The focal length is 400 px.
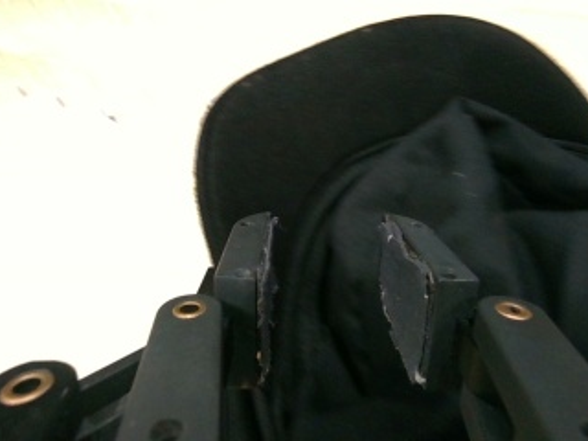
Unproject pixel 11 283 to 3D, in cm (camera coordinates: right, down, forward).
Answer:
(-15.4, 3.5, 21.6)

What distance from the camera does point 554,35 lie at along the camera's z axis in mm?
298

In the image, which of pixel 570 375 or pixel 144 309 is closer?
pixel 570 375

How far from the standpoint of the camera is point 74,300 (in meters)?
0.21

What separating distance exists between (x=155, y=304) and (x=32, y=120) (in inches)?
7.77

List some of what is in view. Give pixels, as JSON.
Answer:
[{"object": "dark fabric", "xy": [537, 221]}]

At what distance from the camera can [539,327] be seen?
65mm

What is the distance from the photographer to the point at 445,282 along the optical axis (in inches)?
2.88

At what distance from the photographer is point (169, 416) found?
0.05 m

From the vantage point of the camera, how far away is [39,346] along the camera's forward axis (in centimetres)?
19.3

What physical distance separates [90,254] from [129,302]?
0.139 feet

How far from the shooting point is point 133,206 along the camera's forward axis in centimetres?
23.9

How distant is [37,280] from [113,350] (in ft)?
0.22

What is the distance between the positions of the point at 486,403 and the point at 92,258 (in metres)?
0.21

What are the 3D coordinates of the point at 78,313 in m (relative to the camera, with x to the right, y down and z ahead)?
(-0.110, 0.047, 0.202)

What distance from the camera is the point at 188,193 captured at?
0.24 m

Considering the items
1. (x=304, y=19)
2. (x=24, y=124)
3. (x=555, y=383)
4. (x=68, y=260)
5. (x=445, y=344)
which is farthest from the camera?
(x=304, y=19)

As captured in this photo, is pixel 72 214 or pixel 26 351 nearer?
pixel 26 351
